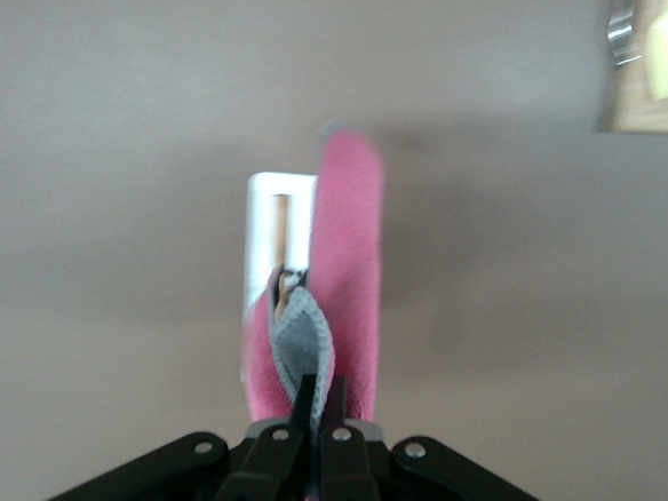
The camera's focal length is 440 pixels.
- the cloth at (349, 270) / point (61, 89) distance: 377 mm
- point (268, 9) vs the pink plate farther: not in this picture
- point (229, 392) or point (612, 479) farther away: point (612, 479)
